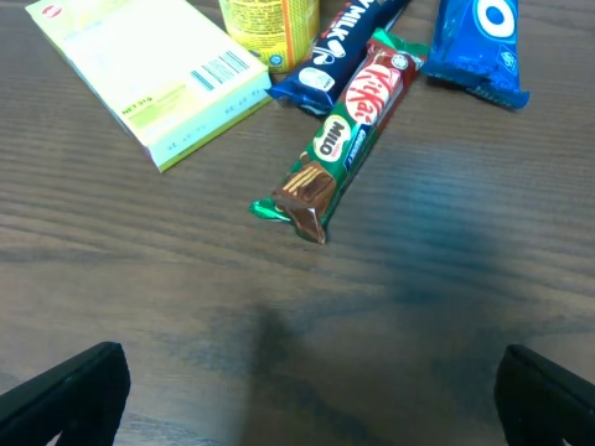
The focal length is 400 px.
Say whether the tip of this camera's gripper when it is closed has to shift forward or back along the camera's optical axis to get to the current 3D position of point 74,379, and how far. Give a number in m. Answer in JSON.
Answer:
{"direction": "back", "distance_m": 0.018}

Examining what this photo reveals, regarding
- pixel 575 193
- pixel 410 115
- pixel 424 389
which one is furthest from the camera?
pixel 410 115

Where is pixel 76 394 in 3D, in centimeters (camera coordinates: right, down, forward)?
(-4.2, 3.3, 7.8)

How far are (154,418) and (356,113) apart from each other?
16.4 cm

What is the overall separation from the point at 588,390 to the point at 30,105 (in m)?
0.30

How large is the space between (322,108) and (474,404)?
0.16 meters

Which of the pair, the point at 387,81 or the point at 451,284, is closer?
the point at 451,284

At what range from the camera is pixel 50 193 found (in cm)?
21.8

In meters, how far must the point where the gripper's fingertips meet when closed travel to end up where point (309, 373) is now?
0.08

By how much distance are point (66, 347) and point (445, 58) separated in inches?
9.04

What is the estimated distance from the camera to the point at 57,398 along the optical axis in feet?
0.24

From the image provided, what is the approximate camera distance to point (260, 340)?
0.574 ft

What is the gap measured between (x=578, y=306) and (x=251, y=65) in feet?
0.65

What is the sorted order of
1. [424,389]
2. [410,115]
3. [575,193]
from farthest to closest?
[410,115] > [575,193] > [424,389]

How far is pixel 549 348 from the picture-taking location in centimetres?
16.5

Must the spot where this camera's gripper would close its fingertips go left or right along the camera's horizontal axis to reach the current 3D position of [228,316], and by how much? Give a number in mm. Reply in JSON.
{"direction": "left", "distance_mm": 32}

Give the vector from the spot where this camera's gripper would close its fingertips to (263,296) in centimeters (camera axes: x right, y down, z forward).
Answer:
(-1.7, 0.0, 8.9)

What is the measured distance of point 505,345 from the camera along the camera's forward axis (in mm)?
167

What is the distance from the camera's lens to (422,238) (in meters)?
0.19

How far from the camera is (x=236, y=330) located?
7.00 inches

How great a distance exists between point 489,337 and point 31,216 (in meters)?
0.23

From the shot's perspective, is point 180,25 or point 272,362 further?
point 180,25

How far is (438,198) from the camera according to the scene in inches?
7.89

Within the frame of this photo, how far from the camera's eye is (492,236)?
0.19 metres

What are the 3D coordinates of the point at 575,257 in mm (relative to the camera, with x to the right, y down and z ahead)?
(129, 16, 182)

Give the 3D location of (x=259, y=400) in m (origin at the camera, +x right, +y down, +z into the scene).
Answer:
(-0.015, 0.072, 0.164)
